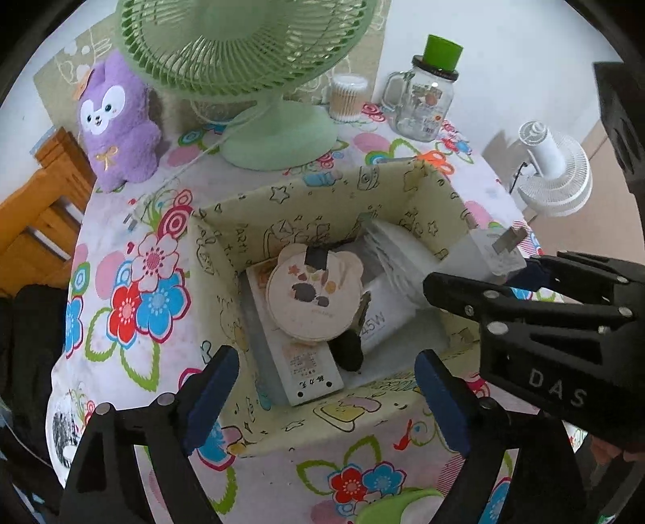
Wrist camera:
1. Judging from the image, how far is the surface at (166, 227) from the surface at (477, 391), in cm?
40.4 cm
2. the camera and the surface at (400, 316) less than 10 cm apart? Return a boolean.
False
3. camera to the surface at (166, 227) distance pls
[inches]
10.1 in
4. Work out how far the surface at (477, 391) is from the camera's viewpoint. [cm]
20.5 cm
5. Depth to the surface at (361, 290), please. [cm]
19.3 cm
